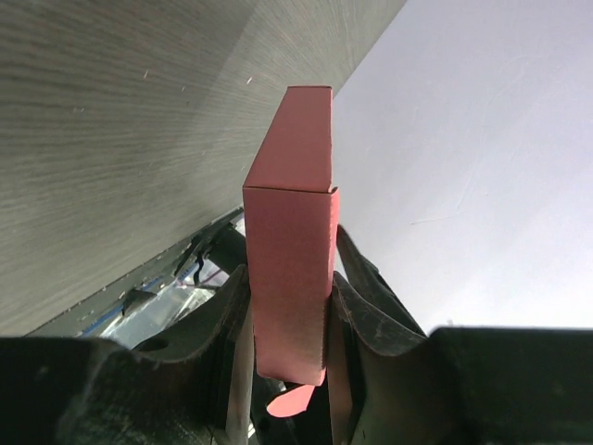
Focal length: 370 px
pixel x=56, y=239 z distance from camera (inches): 7
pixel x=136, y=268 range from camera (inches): 13
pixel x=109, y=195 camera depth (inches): 7
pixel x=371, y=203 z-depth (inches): 32
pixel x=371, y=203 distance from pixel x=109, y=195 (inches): 27
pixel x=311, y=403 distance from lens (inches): 9
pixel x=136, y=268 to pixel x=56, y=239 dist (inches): 7
